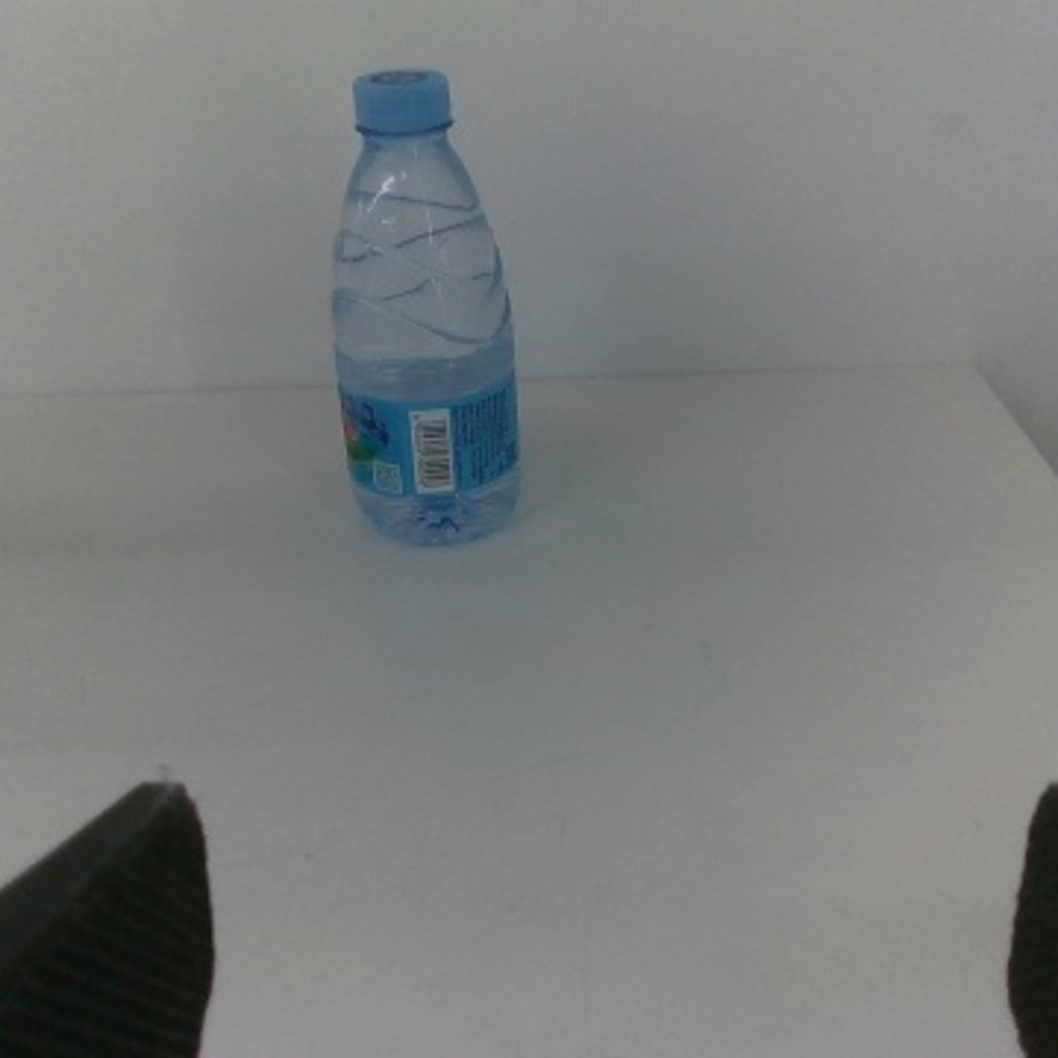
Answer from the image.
Can I get the width of the bottle at x=421, y=307 in meters? Round it. Leave out the unit.
0.06
